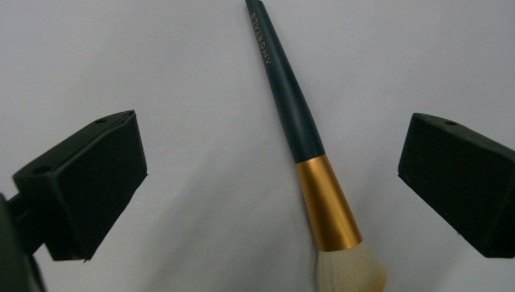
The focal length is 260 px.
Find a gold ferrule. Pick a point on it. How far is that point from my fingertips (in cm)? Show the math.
Where the fingertips would meet: at (269, 134), depth ≈ 10.8 cm
Gold ferrule: at (332, 219), depth ≈ 13.2 cm
Forward = object depth − fingertip depth = 13.2 − 10.8 = 2.4 cm
Right of the fingertips ≈ 3.3 cm
Down from the fingertips ≈ 4.1 cm
Straight-line distance = √(forward² + right² + down²) = √(2.4² + 3.3² + 4.1²) = 5.8 cm
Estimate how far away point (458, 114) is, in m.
0.151
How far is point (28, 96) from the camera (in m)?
0.152
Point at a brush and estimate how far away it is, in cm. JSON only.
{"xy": [351, 271], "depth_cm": 13.0}
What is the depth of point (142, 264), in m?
0.143
